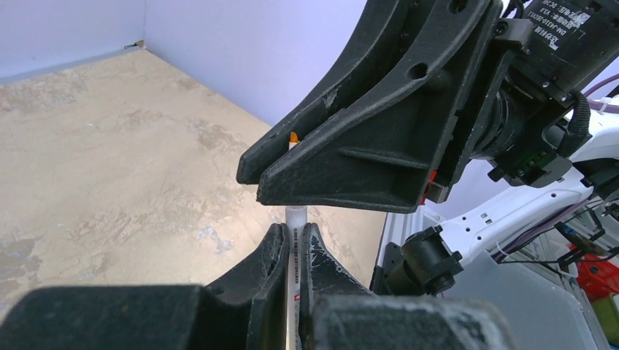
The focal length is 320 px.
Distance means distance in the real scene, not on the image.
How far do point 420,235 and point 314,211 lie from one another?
21.7cm

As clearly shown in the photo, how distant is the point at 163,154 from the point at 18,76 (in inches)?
10.99

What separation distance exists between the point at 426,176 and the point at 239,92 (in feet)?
2.355

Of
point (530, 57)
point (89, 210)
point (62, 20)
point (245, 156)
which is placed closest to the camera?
point (245, 156)

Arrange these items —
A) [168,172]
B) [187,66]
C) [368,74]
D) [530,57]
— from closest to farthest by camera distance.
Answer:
[368,74], [530,57], [168,172], [187,66]

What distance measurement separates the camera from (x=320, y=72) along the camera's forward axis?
701mm

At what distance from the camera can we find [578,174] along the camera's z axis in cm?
40.6

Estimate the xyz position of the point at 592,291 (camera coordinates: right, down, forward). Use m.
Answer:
(2.006, 0.815, 2.243)

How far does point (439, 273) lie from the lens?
45.0 centimetres

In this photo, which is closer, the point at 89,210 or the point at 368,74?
the point at 368,74

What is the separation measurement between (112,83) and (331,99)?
0.658 metres

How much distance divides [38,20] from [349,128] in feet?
2.283

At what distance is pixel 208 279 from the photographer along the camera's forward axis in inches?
17.17

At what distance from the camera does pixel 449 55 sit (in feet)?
0.409

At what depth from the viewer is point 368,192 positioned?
5.89 inches

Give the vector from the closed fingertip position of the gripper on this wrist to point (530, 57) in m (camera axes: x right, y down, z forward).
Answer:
(0.133, -0.094, 0.032)

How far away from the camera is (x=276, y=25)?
0.679 metres

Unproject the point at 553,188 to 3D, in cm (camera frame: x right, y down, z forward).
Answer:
(32.2, 1.4, 41.8)

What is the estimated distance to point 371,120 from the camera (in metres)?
0.134

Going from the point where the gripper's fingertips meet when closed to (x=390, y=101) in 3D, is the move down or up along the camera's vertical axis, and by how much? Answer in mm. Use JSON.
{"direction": "up", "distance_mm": 55}

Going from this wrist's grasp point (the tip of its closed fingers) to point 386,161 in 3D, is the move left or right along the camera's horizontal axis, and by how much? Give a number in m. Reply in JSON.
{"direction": "right", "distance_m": 0.040}

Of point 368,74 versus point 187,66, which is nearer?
point 368,74

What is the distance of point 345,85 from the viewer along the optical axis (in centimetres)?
14.2

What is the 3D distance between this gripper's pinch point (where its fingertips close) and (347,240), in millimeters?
472

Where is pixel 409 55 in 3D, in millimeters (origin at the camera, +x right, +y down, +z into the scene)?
(41, -52, 132)

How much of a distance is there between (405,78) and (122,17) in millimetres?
805

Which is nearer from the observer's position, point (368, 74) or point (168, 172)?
point (368, 74)
